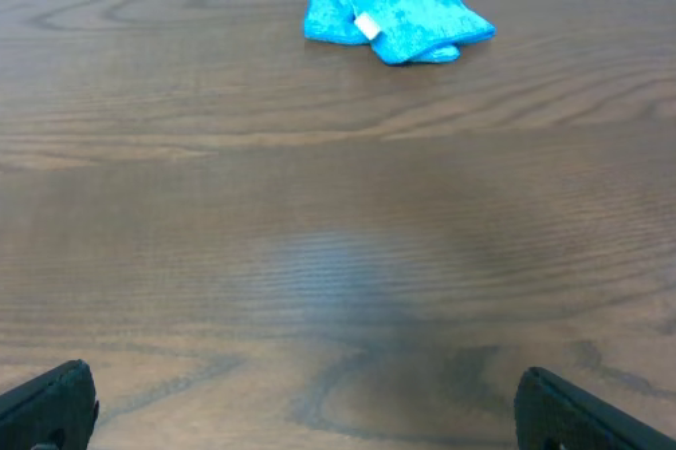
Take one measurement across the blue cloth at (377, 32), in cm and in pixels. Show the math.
Physical size ≈ 18.3 cm
Edges: (303, 32), (494, 32)
Size in pixels = 494 − 303 = 191 px
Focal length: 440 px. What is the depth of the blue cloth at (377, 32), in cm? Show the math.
Depth = focal length × physical size / size in pixels = 440 × 18.3 / 191 = 42.2 cm
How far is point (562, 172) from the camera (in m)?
0.33
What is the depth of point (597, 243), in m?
0.30
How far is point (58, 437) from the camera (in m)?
0.08
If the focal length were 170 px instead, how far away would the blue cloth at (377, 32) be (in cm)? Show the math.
Depth = focal length × physical size / size in pixels = 170 × 18.3 / 191 = 16.3 cm
